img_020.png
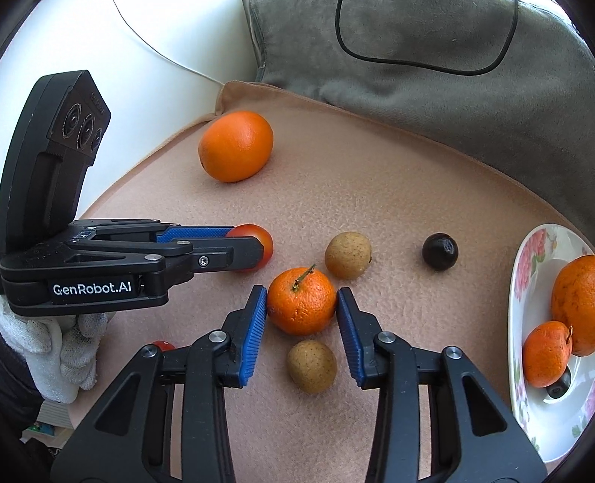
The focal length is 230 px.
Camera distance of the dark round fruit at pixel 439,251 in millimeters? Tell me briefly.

I'd estimate 119 mm.

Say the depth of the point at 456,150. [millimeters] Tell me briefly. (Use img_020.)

Roughly 172 mm from the viewpoint.

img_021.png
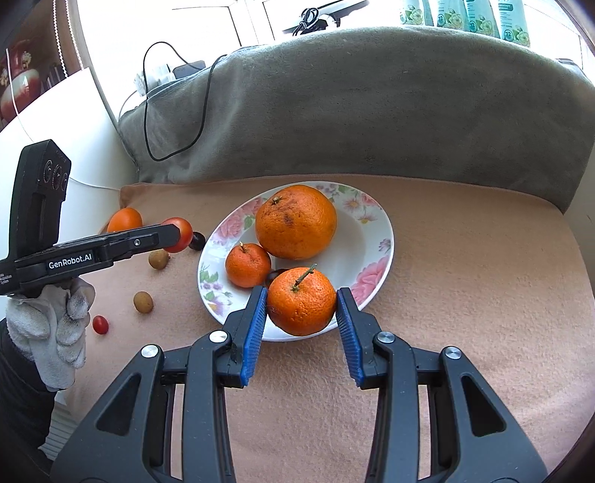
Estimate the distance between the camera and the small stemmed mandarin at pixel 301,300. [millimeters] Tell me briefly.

That's 106 mm.

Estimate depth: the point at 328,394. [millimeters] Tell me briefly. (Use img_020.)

About 101 mm from the camera.

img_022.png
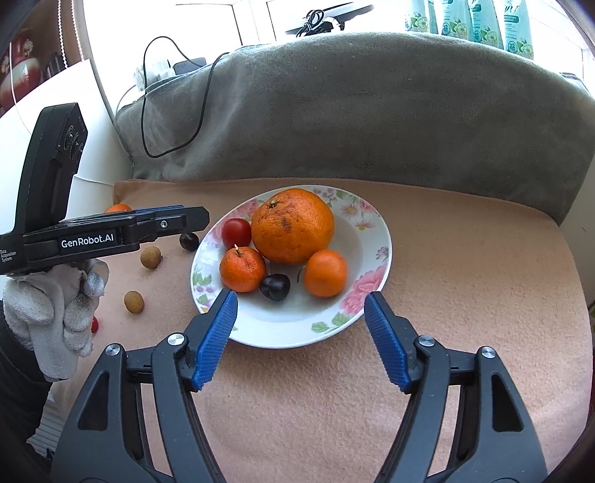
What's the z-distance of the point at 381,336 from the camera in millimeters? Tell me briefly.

I'd estimate 87 mm.

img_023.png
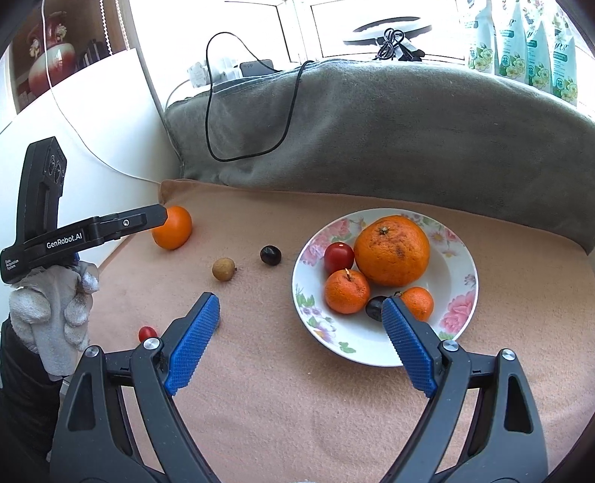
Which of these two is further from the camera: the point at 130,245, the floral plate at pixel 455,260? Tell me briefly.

The point at 130,245 lies farther out.

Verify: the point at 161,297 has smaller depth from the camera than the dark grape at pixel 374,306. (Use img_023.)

No

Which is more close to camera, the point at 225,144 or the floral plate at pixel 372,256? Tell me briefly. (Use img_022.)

Pretty sure it's the floral plate at pixel 372,256.

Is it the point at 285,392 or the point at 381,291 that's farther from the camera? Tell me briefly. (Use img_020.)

Looks like the point at 381,291.

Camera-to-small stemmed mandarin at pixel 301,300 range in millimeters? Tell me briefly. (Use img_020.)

106 mm or so.

